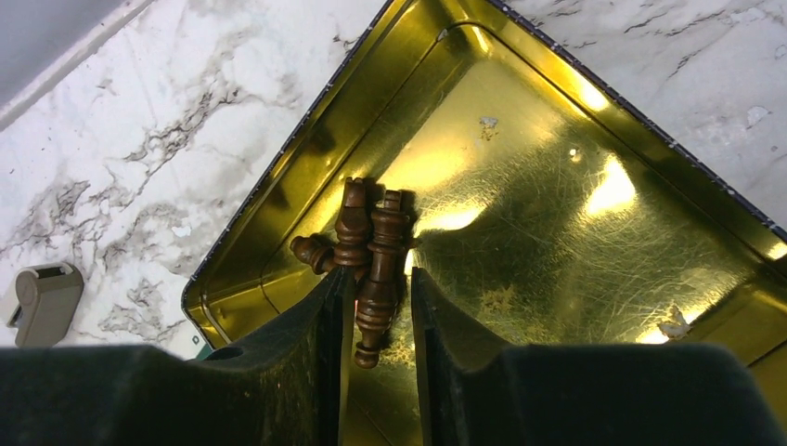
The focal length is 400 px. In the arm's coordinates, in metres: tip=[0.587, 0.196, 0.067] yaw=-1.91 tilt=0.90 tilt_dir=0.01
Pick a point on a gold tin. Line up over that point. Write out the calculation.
Gold tin: at (583, 231)
Going straight down, the gripper lands at: (418, 262)
Offset right in the picture ≈ 0.069 m
Offset up in the picture ≈ 0.015 m
Picture right, in the arm's axes = (cos(yaw), sin(yaw)) = (cos(-1.91), sin(-1.91)) = (-0.333, -0.943)
Picture up, in the arm's axes = (-sin(yaw), cos(yaw)) = (0.943, -0.333)
Move = offset right × picture right + offset up × picture up = 0.069 × (-0.333, -0.943) + 0.015 × (0.943, -0.333) = (-0.009, -0.070) m
New position = tip + move = (0.587, 0.196) + (-0.009, -0.070) = (0.578, 0.126) m
Distance to move = √((-0.009)² + (-0.070)²) = 0.071 m
Lined up to begin with (within 0.02 m)? 0.071 ≥ 0.02, so no
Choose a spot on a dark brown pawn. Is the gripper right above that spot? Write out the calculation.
Dark brown pawn: at (378, 299)
Going straight down, the gripper lands at: (418, 262)
Offset right in the picture ≈ -0.012 m
Offset up in the picture ≈ -0.015 m
Picture right, in the arm's axes = (cos(yaw), sin(yaw)) = (cos(-1.91), sin(-1.91)) = (-0.333, -0.943)
Picture up, in the arm's axes = (-sin(yaw), cos(yaw)) = (0.943, -0.333)
Move = offset right × picture right + offset up × picture up = -0.012 × (-0.333, -0.943) + (-0.015) × (0.943, -0.333) = (-0.010, 0.016) m
New position = tip + move = (0.587, 0.196) + (-0.010, 0.016) = (0.577, 0.212) m
Distance to move = √((-0.010)² + 0.016²) = 0.019 m
Lined up (within 0.02 m)? 0.019 < 0.02, so yes
